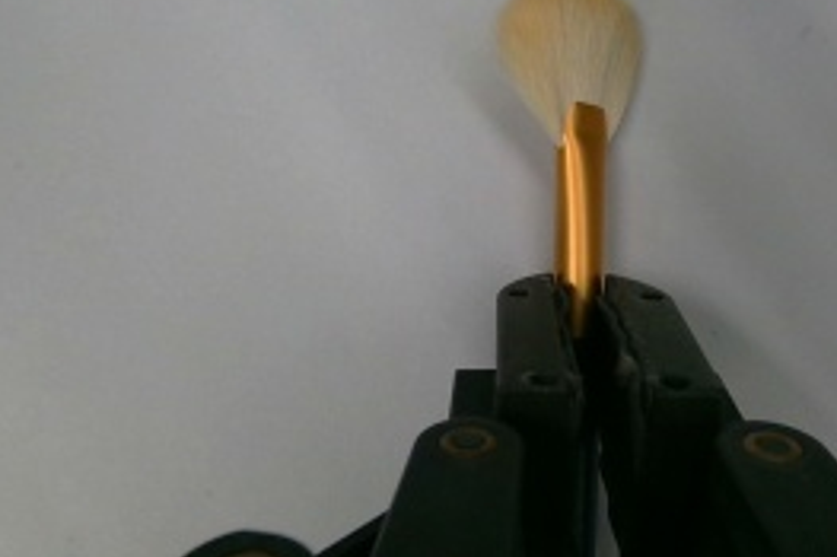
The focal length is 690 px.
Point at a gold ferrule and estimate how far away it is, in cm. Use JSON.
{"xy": [580, 154], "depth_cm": 10.4}
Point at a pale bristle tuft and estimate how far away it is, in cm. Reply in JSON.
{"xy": [568, 33], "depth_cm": 10.2}
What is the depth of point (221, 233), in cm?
11.6
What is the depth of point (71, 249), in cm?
11.6
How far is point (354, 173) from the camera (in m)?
0.115
